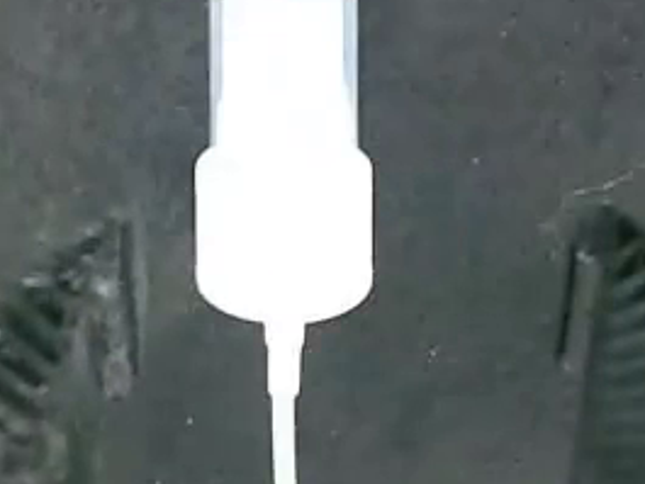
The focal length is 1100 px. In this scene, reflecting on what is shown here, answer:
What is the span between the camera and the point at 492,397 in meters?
0.178

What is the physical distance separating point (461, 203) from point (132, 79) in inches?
1.99

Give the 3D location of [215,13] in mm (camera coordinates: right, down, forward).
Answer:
(-13, -28, 134)

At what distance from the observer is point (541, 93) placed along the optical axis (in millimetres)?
152

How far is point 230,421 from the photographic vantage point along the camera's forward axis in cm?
17.0

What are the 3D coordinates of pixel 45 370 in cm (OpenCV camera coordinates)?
(-2.7, 1.2, 10.6)

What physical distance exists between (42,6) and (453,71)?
0.180 ft

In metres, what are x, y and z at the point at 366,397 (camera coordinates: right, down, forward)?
(0.007, 0.023, 0.173)

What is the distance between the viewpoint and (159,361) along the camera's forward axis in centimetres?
16.2

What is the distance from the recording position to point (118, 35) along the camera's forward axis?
0.135 meters

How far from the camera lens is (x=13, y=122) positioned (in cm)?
13.8

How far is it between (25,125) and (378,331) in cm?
6.1

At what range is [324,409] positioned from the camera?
0.566 feet

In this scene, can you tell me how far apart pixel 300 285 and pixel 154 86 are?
32 mm

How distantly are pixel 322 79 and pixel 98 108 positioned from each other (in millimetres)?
30

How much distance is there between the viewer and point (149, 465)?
0.561 ft

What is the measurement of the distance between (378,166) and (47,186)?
4.5 centimetres

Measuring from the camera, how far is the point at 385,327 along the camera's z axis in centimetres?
16.7
